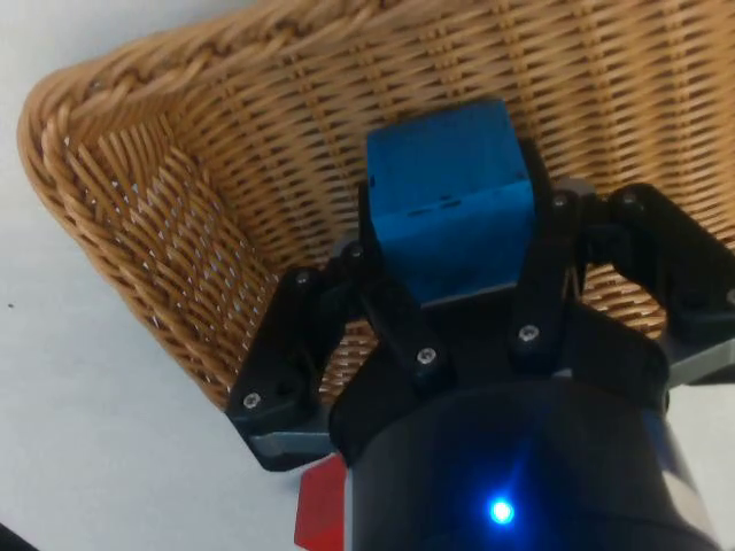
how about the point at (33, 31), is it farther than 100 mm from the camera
Yes
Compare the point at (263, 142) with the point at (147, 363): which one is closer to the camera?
The point at (263, 142)
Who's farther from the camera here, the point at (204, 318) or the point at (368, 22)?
The point at (204, 318)
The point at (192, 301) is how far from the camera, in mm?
~276 mm
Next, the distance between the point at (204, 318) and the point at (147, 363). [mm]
~128 mm
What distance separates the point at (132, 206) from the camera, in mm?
~250 mm
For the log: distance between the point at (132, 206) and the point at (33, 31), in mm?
~75 mm
